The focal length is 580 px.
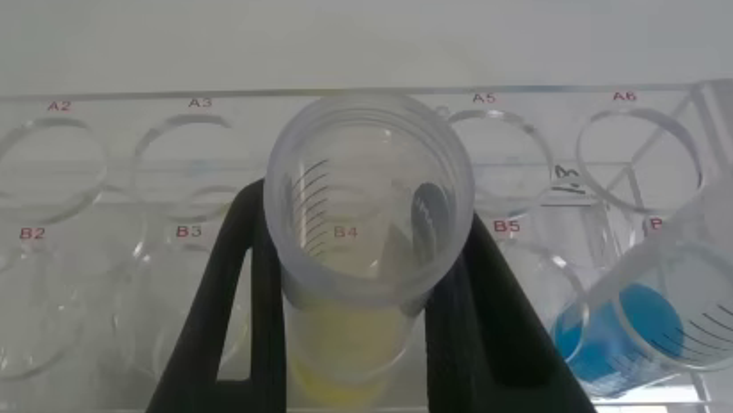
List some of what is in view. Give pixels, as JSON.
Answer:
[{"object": "blue-tipped tube", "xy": [627, 337]}, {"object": "clear rack", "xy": [57, 168]}]

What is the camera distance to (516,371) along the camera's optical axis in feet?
0.277

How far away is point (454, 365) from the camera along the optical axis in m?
0.089

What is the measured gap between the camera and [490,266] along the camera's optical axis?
0.099m

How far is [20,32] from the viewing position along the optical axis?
252 millimetres

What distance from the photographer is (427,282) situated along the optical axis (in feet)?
0.318

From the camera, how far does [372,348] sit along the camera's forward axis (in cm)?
11.4

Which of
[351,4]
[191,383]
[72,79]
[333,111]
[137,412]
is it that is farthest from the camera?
[351,4]

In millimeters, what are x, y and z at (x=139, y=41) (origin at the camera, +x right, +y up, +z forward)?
(-103, 74, 254)

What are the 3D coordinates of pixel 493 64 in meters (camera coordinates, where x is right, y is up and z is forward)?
(0.053, 0.060, 0.256)

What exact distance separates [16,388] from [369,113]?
0.502 ft

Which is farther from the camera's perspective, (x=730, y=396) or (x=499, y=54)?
(x=499, y=54)

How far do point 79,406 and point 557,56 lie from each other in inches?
9.18

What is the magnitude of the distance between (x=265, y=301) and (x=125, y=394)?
0.111 metres

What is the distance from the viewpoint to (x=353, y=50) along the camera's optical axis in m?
0.256

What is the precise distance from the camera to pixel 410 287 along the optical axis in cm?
9.6

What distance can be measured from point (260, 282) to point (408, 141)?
3.7cm
